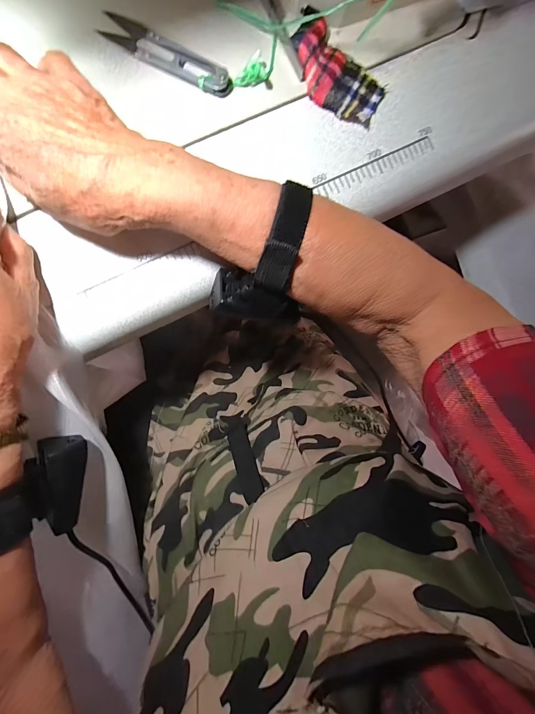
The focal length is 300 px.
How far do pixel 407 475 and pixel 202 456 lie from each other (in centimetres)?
23.3

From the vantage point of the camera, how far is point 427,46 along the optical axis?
0.815ft

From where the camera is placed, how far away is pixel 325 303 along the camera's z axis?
213 millimetres

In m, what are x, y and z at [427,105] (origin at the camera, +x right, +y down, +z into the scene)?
(0.131, -0.206, 0.249)

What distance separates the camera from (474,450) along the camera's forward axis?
6.84 inches

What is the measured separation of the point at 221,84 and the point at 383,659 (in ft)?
1.119

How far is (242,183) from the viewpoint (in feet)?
0.597

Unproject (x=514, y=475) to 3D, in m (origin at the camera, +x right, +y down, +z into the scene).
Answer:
(0.127, 0.061, 0.155)

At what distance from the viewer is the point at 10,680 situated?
0.605ft

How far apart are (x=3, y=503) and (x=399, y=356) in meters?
0.282

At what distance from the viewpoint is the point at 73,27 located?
0.709 ft

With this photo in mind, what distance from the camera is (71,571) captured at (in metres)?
0.275

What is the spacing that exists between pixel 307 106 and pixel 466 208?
13.47 inches

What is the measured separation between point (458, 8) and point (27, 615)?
1.805ft

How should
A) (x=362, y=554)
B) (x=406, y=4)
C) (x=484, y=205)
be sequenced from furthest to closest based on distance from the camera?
(x=484, y=205)
(x=406, y=4)
(x=362, y=554)

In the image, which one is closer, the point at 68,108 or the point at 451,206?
the point at 68,108

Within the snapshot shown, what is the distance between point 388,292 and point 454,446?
0.346 feet

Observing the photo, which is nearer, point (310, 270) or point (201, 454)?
point (310, 270)

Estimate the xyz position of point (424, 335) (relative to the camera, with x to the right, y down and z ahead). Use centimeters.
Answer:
(10.7, -1.5, 20.6)

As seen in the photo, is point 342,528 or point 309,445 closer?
point 342,528

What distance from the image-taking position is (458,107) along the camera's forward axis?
25.3cm

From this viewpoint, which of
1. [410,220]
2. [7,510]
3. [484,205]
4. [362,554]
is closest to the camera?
[362,554]

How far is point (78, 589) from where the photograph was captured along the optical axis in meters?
0.276
